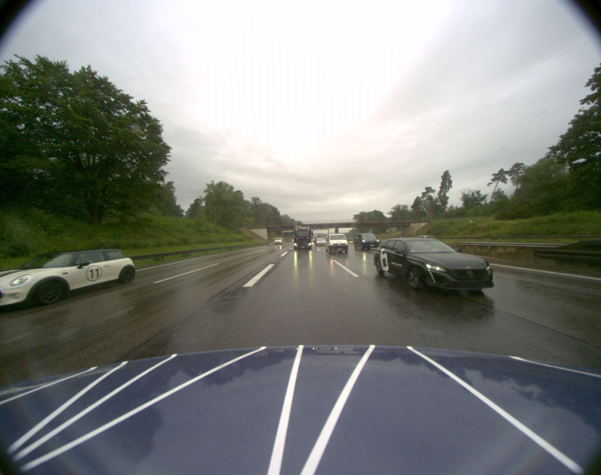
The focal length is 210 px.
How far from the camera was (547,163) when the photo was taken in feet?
142

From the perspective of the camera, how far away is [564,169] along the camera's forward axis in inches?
1620

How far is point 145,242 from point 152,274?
10.8 metres

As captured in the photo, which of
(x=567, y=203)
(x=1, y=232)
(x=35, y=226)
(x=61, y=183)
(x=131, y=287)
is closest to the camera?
(x=131, y=287)

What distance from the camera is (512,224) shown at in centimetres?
3859

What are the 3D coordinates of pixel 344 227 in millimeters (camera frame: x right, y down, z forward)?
(15404, -4552, 75697)

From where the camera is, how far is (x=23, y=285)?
532 cm

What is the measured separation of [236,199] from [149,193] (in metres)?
26.5

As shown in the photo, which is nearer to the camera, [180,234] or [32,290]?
[32,290]

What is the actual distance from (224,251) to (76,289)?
2292 cm

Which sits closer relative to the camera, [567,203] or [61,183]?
[61,183]

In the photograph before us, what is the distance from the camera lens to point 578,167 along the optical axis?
33519mm

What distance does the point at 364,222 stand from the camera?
71.1m

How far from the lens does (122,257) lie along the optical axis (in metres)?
8.24

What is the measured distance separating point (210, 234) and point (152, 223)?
8.61 metres

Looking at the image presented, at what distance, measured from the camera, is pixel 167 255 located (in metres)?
17.5

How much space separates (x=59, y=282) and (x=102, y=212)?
21.1 meters

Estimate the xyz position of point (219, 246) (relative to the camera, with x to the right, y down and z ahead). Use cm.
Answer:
(-1249, 95, 3224)

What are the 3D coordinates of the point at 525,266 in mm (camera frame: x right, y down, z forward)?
(10380, 1246, 9797)

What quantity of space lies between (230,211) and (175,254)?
3645 cm

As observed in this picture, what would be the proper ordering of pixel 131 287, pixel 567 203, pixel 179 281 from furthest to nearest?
pixel 567 203 > pixel 179 281 > pixel 131 287

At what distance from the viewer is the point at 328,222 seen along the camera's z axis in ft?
233

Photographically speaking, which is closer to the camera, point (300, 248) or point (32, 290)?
point (32, 290)
